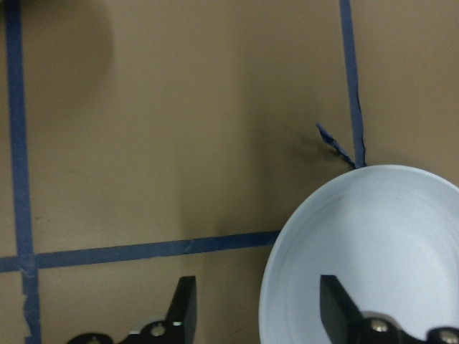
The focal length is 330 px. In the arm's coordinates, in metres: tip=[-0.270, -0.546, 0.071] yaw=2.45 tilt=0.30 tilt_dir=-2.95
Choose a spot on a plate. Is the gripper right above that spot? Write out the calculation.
Plate: pixel (378, 228)
Where the gripper would land: (229, 267)
Offset right in the picture ≈ 0.117 m
Offset up in the picture ≈ 0.024 m
Picture right, in the arm's axes = (cos(yaw), sin(yaw)) = (cos(2.45), sin(2.45)) = (-0.770, 0.638)
Picture up, in the arm's axes = (-sin(yaw), cos(yaw)) = (-0.638, -0.770)
Move = offset right × picture right + offset up × picture up = 0.117 × (-0.770, 0.638) + 0.024 × (-0.638, -0.770) = (-0.105, 0.056) m
Goal = tip + move = (-0.270, -0.546) + (-0.105, 0.056) = (-0.375, -0.490) m
Distance to move = √((-0.105)² + 0.056²) = 0.119 m
Lined up (within 0.02 m)? 0.119 ≥ 0.02, so no
